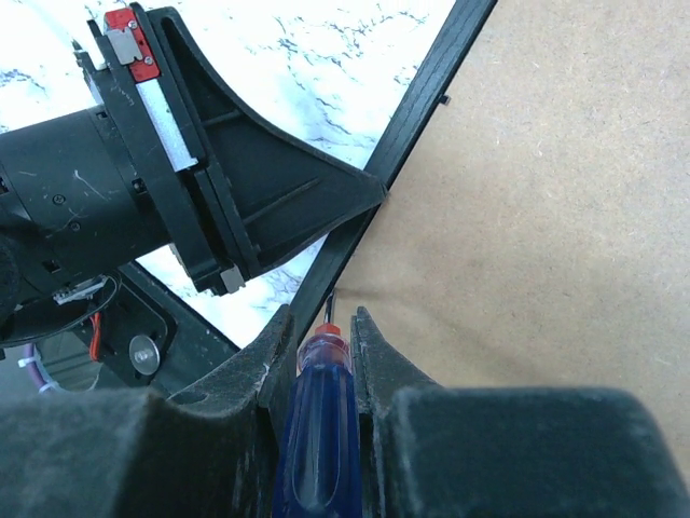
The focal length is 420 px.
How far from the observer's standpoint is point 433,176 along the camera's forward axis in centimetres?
20.9

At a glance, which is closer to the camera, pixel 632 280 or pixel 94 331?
pixel 632 280

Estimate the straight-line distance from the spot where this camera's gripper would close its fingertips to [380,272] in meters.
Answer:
0.08

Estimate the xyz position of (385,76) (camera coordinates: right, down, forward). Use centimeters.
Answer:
(2.0, -9.8, 22.3)

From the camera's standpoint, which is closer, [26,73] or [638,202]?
[638,202]

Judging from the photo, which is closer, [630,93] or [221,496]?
[221,496]

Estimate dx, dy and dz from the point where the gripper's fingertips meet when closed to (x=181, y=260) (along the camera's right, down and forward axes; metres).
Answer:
(-0.052, -0.020, -0.003)

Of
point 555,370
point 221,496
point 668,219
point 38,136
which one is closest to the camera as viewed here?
point 221,496

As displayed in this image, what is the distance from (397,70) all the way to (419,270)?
105 mm

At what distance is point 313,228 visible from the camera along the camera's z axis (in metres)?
0.20

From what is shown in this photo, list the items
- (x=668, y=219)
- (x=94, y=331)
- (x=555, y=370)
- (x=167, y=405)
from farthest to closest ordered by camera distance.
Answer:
(x=94, y=331), (x=555, y=370), (x=668, y=219), (x=167, y=405)

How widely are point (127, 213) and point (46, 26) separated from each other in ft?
0.97

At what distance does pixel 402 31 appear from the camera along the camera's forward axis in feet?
0.71

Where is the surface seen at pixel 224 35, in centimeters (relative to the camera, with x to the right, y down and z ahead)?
(-7.7, -14.1, 26.1)

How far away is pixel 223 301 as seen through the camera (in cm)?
28.4

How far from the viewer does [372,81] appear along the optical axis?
0.741 feet

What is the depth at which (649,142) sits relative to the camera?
0.17m

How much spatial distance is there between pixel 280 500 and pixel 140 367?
10.51 inches

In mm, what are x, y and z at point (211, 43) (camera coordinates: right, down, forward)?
(-87, -138, 266)

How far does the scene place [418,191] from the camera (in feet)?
0.70

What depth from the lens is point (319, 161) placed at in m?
0.19

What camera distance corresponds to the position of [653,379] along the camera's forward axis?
17.9 cm

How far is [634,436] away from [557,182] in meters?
0.18

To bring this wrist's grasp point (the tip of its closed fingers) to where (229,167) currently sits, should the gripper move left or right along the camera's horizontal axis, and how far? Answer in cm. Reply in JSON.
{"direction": "left", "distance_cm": 4.2}

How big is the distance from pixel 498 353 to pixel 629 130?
0.11 meters

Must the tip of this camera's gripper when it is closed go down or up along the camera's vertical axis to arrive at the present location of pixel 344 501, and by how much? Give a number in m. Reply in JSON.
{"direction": "down", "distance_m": 0.029}

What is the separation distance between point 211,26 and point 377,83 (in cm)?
12.2
